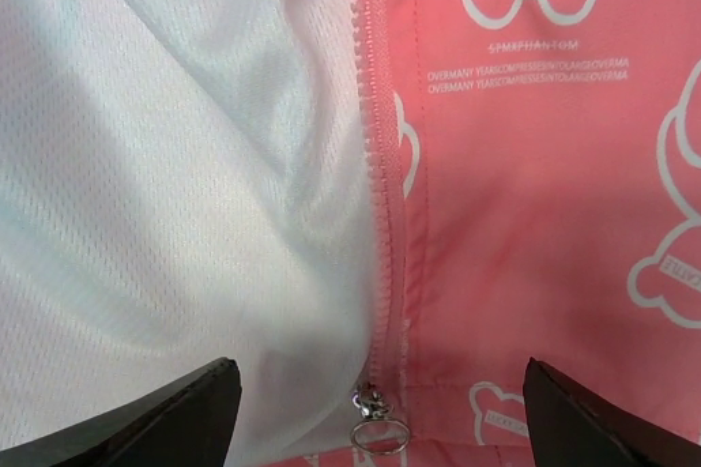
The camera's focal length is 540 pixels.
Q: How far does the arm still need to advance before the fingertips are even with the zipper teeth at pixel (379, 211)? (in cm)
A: 3.2
